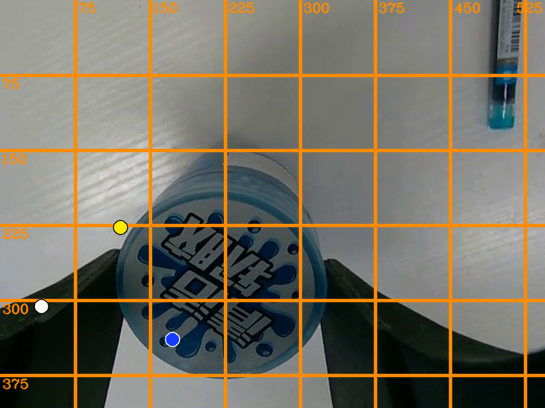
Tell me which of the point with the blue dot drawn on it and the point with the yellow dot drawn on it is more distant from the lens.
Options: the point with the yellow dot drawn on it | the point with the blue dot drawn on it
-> the point with the yellow dot drawn on it
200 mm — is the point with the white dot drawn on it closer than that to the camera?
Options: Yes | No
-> Yes
